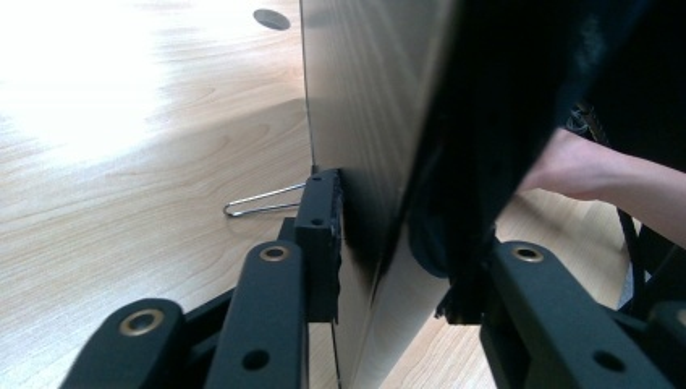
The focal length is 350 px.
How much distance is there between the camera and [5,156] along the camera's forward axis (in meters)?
0.23

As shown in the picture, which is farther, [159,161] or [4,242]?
[159,161]

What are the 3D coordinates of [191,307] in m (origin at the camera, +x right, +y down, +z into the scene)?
(-0.093, 0.069, 0.214)

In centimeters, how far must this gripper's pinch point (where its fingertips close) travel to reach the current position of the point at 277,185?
19.4

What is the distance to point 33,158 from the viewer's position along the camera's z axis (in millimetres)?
237

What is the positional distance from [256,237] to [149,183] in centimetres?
8.7

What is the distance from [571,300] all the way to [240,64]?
0.39 meters

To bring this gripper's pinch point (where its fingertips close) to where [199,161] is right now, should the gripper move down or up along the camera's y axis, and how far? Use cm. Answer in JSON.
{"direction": "up", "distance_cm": 2.9}

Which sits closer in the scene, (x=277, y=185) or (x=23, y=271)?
(x=23, y=271)

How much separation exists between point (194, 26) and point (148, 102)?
14.3cm

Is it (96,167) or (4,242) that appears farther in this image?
(96,167)

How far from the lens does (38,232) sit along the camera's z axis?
210mm

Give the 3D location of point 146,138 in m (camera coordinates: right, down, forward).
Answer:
(-0.156, -0.045, 0.278)

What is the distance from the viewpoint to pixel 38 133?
0.815 feet

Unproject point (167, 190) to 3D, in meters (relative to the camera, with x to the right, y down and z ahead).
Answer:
(-0.129, -0.003, 0.257)

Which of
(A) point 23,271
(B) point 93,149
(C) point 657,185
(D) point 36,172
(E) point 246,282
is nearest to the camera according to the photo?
(E) point 246,282

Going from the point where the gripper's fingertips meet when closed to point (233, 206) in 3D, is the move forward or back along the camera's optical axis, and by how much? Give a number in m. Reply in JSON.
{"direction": "forward", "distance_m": 0.156}

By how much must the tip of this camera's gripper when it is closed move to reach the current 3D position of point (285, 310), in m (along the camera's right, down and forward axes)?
(-0.020, 0.018, -0.052)

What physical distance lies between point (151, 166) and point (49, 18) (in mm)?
197

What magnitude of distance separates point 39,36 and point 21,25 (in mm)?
19

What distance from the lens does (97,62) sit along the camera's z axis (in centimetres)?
31.0

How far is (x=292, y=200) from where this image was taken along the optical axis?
0.29 metres

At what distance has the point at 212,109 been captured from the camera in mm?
323

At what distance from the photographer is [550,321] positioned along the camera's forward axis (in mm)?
57

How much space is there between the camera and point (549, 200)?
420 mm

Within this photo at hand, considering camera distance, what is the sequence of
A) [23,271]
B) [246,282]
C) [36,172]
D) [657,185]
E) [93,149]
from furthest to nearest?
1. [657,185]
2. [93,149]
3. [36,172]
4. [23,271]
5. [246,282]

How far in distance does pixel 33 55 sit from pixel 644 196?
56.1 cm
